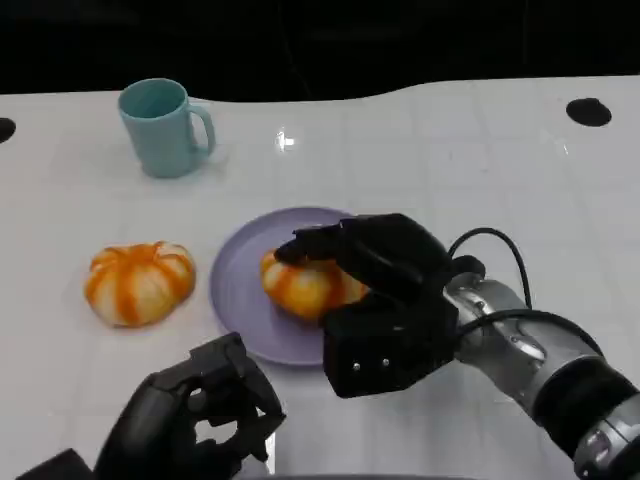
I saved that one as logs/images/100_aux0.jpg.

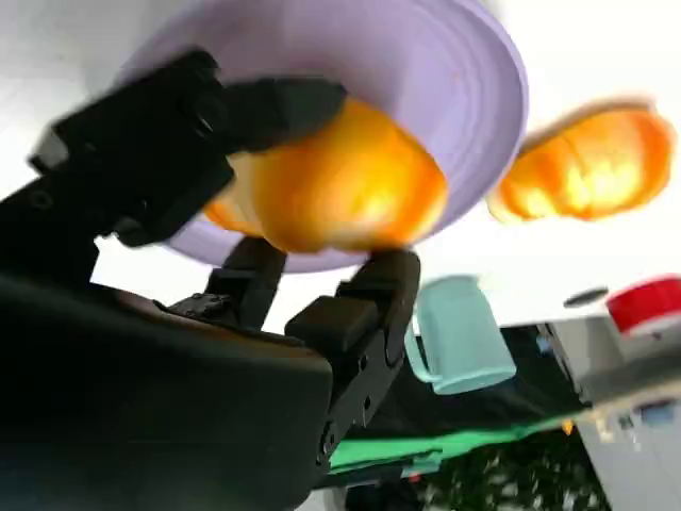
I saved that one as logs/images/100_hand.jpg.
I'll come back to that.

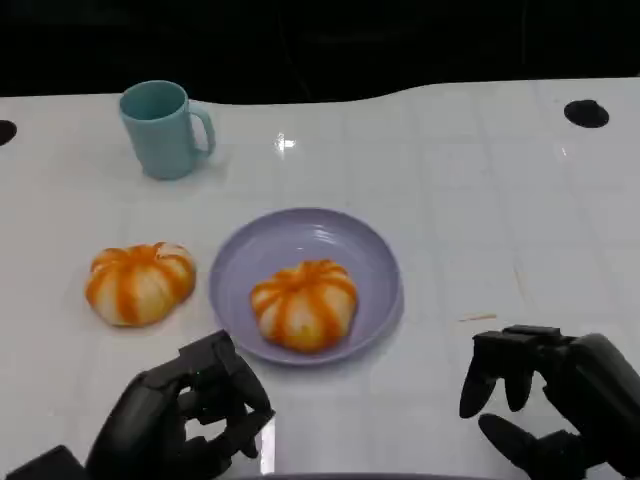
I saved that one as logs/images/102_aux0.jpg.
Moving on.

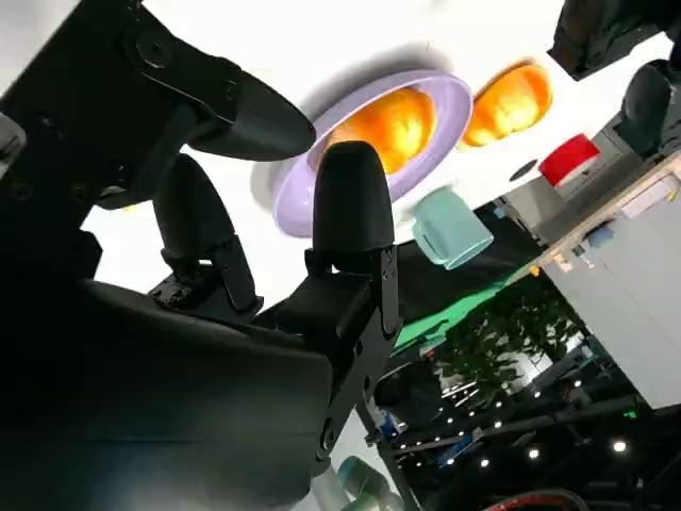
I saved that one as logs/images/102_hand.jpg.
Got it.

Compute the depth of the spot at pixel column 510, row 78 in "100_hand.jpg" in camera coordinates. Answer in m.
0.171 meters
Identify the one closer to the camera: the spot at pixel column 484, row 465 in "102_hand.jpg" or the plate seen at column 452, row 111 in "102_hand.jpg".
The plate seen at column 452, row 111 in "102_hand.jpg"
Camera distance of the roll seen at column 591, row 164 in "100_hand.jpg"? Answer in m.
0.222 meters
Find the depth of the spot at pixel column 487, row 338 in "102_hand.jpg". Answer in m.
4.044 meters
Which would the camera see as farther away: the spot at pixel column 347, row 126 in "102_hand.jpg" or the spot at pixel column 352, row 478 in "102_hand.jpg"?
The spot at pixel column 352, row 478 in "102_hand.jpg"
